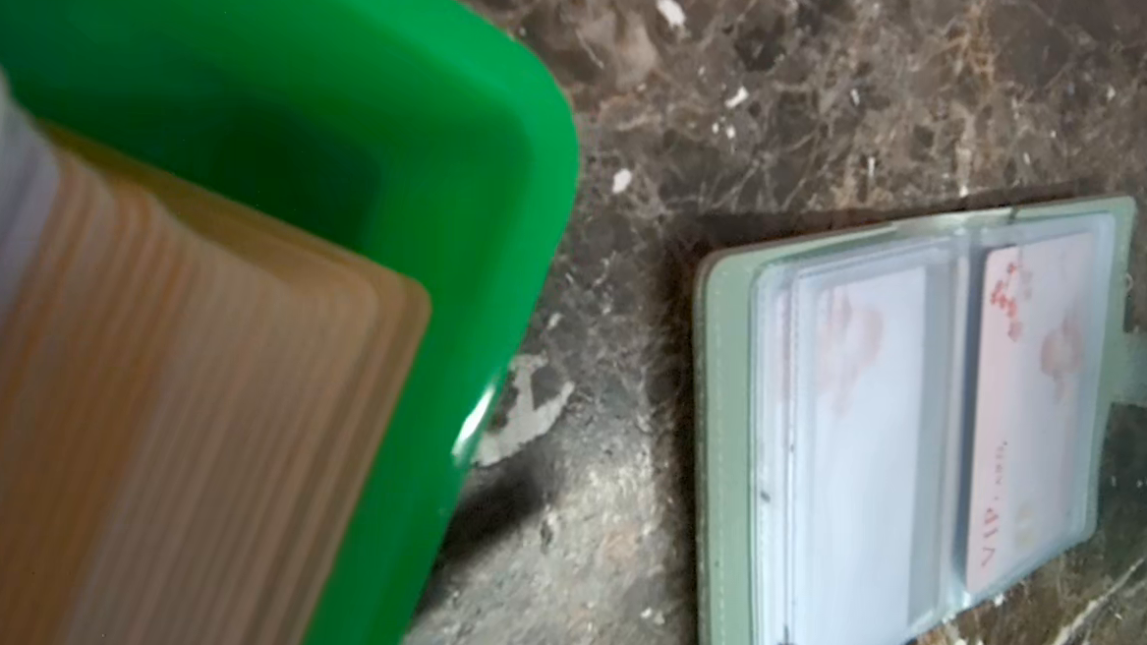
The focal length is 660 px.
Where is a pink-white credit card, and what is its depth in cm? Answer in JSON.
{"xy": [1041, 296], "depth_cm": 17.6}
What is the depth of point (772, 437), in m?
0.130
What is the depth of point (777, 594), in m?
0.137
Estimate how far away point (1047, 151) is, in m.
0.184
